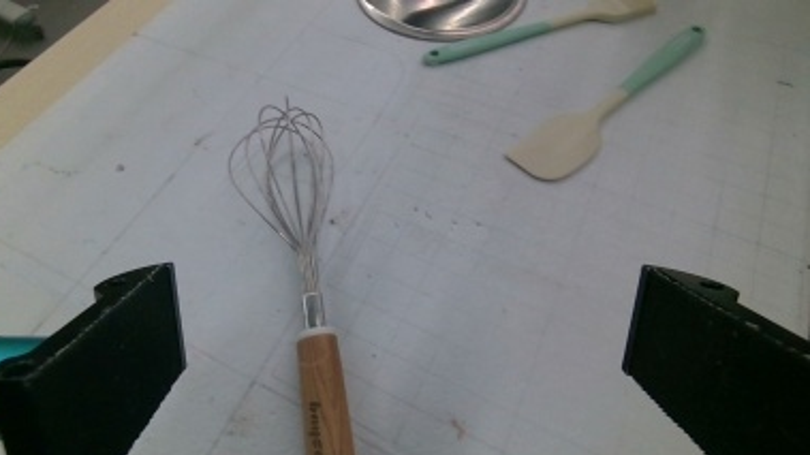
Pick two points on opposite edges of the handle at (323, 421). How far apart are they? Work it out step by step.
True size ~ 2.1 cm
Opposite edges: (304, 424), (348, 418)
Apparent size = sqrt((348 - 304)**2 + (424 - 418)**2) = 44 px
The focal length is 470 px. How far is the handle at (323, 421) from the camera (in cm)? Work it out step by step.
Distance = focal length * true size / apparent size = 470 * 2.1 / 44 = 22.4 cm
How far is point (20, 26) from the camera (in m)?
1.38
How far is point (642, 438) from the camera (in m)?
0.22
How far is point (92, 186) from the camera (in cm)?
30.9
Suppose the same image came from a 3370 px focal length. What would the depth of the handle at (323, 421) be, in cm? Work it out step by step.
Distance = focal length * true size / apparent size = 3370 * 2.1 / 44 = 160.8 cm
